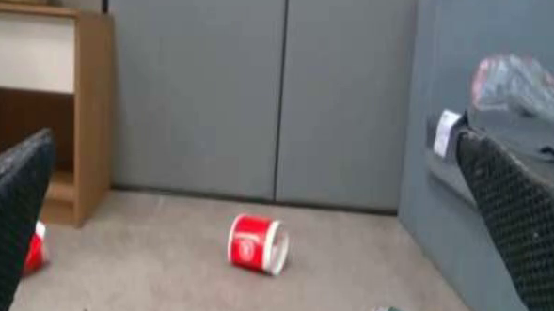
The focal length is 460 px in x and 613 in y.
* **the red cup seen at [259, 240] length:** 5.9 inches
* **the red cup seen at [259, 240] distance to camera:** 41.8 inches
